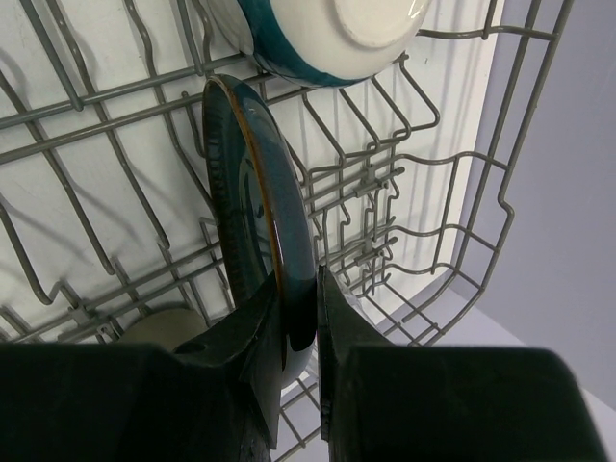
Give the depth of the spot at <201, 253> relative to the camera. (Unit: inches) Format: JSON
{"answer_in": 10.2}
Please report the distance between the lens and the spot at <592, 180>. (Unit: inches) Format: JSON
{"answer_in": 13.1}
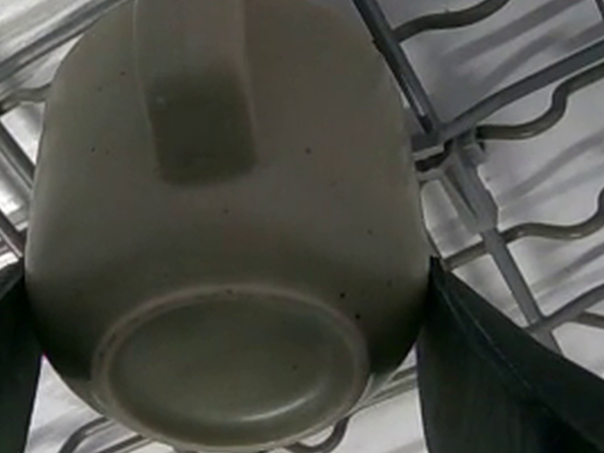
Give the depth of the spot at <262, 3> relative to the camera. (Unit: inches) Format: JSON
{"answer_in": 5.2}
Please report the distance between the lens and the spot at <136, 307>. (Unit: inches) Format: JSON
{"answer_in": 4.6}
